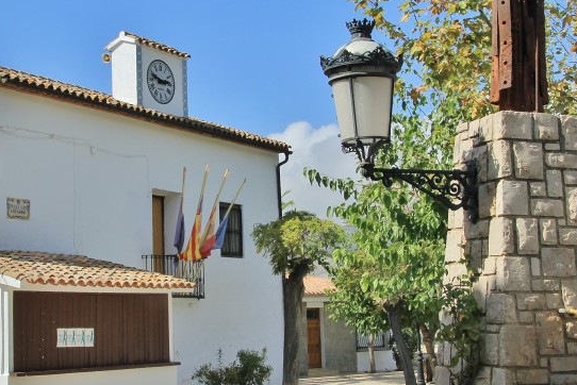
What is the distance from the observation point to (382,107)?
16.9 feet

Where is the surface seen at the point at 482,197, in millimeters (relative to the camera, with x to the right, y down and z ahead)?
(1204, 30, 5253)

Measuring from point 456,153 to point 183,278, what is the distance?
11564mm

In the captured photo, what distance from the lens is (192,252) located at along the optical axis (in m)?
16.4

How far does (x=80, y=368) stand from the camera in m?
12.3

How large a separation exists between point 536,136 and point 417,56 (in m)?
6.25

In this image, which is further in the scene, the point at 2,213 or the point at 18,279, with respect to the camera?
the point at 2,213

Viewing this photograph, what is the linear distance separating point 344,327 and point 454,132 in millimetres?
16313

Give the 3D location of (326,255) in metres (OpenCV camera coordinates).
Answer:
(0.75, 1.26, 16.68)

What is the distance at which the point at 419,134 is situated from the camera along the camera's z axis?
12059mm

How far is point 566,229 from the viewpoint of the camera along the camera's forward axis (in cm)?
517

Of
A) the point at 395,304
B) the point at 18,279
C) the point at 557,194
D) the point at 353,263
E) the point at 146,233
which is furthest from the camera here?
the point at 395,304

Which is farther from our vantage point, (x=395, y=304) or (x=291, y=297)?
(x=395, y=304)

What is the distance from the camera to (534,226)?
5077 millimetres

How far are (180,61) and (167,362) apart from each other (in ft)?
25.5

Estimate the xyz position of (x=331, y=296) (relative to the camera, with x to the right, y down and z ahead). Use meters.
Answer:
(1.21, 2.94, 23.70)

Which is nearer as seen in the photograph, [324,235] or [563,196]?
[563,196]

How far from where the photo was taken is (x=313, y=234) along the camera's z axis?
642 inches

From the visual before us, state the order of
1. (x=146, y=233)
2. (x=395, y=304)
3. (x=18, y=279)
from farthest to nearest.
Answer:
1. (x=395, y=304)
2. (x=146, y=233)
3. (x=18, y=279)

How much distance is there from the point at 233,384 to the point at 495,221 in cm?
1163

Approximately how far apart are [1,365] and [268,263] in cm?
859

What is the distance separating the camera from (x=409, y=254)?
11.3 meters

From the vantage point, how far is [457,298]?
5.21m
